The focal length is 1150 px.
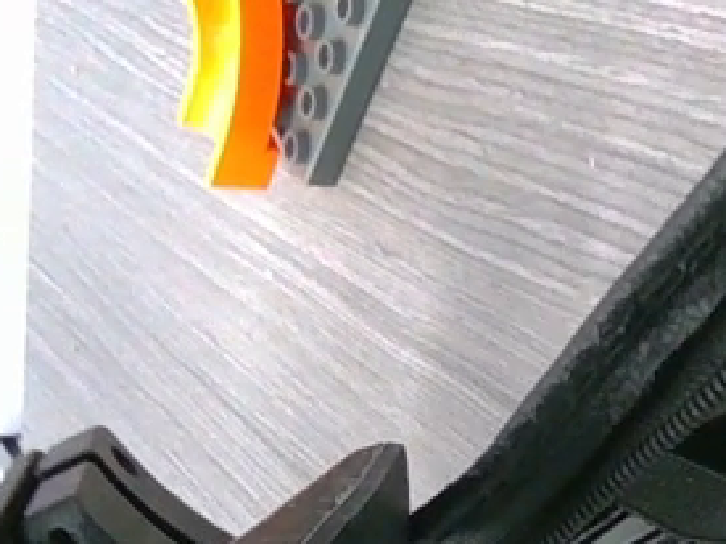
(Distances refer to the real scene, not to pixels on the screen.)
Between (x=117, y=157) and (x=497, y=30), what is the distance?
27.0cm

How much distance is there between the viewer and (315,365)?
37.6 centimetres

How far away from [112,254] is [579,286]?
0.313m

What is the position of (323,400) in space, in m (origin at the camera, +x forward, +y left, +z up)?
(0.372, 0.011, -0.041)

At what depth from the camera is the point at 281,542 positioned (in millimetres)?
120

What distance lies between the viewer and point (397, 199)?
1.079 feet

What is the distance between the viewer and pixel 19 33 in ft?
2.216

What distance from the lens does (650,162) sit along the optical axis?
0.239 m

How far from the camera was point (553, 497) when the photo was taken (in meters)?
0.137

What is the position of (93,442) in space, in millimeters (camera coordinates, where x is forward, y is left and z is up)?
(239, 50, -34)

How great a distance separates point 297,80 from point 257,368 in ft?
0.356

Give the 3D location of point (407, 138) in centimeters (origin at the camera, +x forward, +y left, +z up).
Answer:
(32.4, -1.4, 3.6)

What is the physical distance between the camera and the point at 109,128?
0.530 meters

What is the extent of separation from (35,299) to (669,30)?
0.468m

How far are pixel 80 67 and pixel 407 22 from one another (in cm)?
27.4

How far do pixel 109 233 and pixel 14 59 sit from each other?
185 mm

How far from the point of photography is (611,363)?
4.87 inches

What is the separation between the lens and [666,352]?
11.9 centimetres
